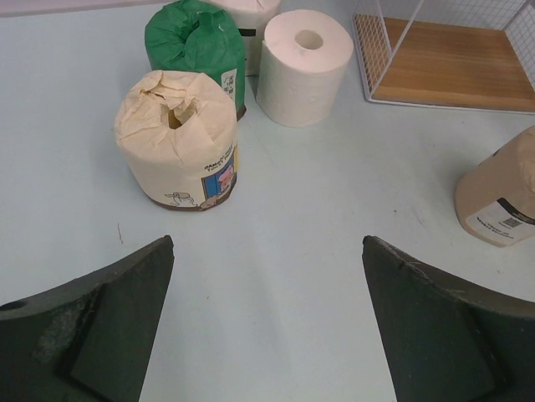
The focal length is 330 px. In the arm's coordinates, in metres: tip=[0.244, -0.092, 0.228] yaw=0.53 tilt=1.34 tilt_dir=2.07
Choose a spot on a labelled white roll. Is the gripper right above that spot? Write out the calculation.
Labelled white roll: pixel (252, 14)
Spot straight below the gripper: (246, 310)
Offset right in the image ~ -0.005 m
Offset up in the image ~ 0.331 m
Image right, in the arm's axes = (cos(yaw), sin(yaw)) = (cos(0.53), sin(0.53)) = (0.863, 0.506)
Image up, in the arm's axes = (-sin(yaw), cos(yaw)) = (-0.506, 0.863)
Move = offset right * image right + offset up * image up = -0.005 * (0.863, 0.506) + 0.331 * (-0.506, 0.863) = (-0.172, 0.283) m
Goal = tip + move = (0.244, -0.092) + (-0.172, 0.283) = (0.072, 0.191) m
Distance to move = sqrt((-0.172)**2 + 0.283**2) = 0.331 m
Lined up (within 0.02 m)? 0.331 >= 0.02, so no
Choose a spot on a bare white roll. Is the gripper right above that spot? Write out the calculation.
Bare white roll: pixel (307, 48)
Spot straight below the gripper: (246, 310)
Offset right in the image ~ 0.067 m
Offset up in the image ~ 0.308 m
Image right, in the arm's axes = (cos(yaw), sin(yaw)) = (cos(0.53), sin(0.53)) = (0.863, 0.506)
Image up, in the arm's axes = (-sin(yaw), cos(yaw)) = (-0.506, 0.863)
Move = offset right * image right + offset up * image up = 0.067 * (0.863, 0.506) + 0.308 * (-0.506, 0.863) = (-0.098, 0.300) m
Goal = tip + move = (0.244, -0.092) + (-0.098, 0.300) = (0.146, 0.208) m
Distance to move = sqrt((-0.098)**2 + 0.300**2) = 0.316 m
Lined up (within 0.02 m)? 0.316 >= 0.02, so no
